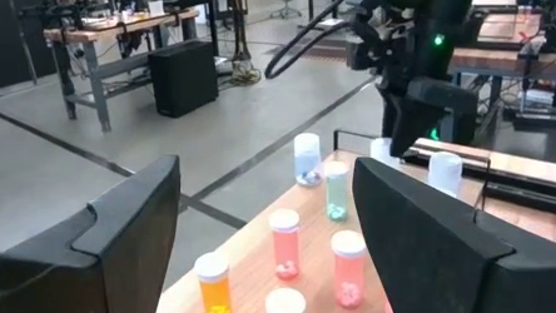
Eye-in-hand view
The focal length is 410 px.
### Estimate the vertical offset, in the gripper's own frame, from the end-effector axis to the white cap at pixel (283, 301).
Down by 16.5 cm.

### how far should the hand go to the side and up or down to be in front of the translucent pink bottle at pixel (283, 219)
Right by 3.0 cm and down by 16.5 cm.

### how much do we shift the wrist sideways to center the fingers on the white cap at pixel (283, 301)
Right by 2.1 cm.

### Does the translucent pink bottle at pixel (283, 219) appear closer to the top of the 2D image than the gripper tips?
No.

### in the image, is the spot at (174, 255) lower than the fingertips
Yes.

